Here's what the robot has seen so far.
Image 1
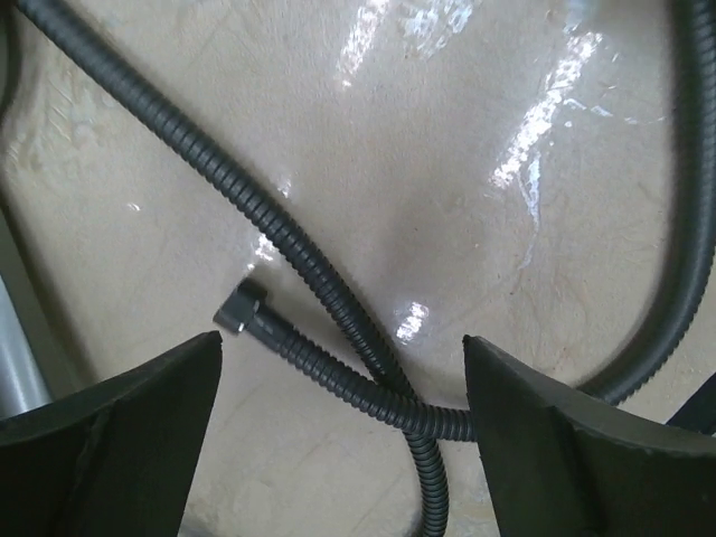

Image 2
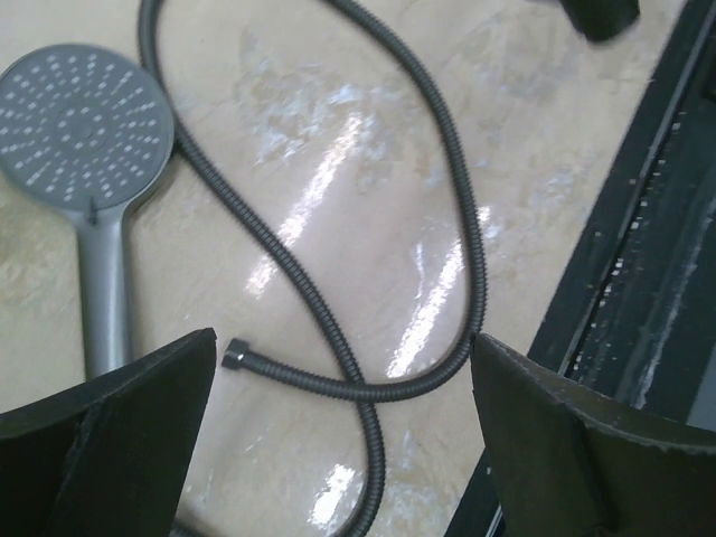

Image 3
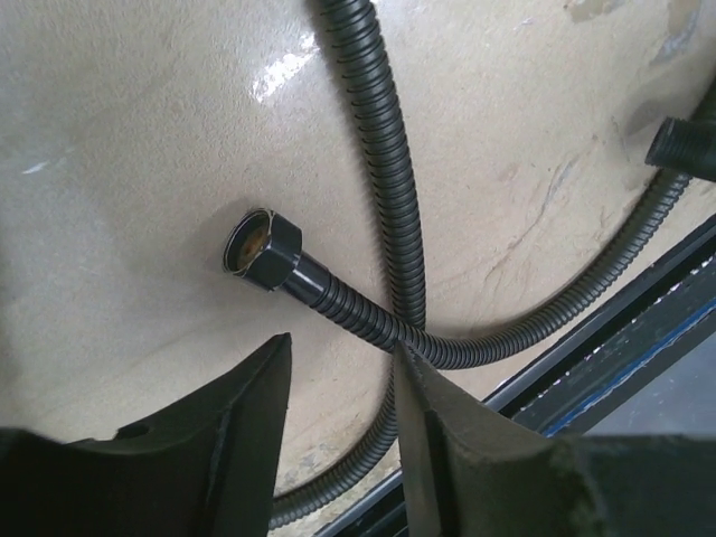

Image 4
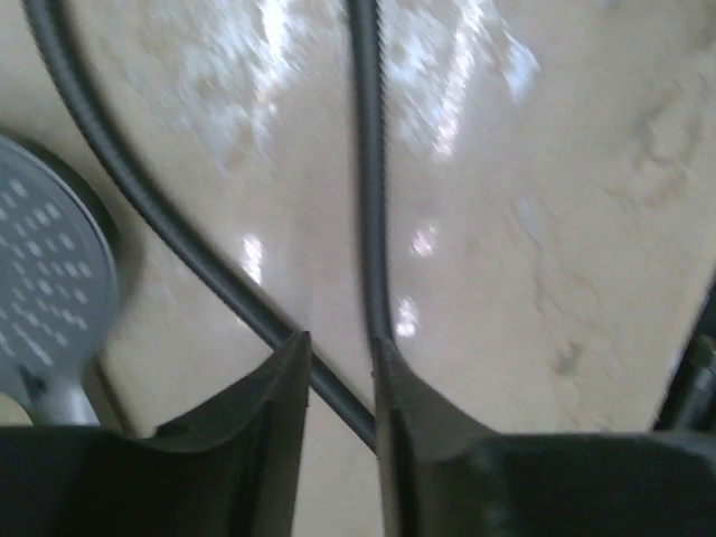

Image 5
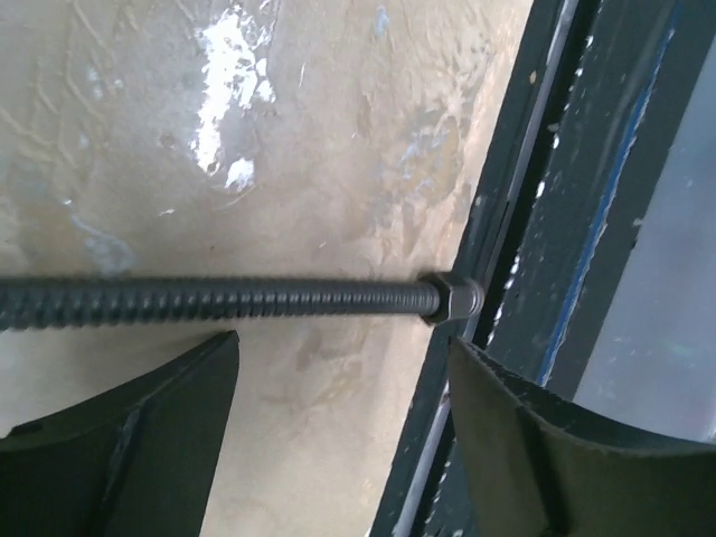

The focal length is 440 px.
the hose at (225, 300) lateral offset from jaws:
Left by 36mm.
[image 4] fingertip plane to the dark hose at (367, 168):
84mm.
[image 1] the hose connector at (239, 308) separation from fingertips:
61mm.
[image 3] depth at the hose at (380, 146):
130mm.
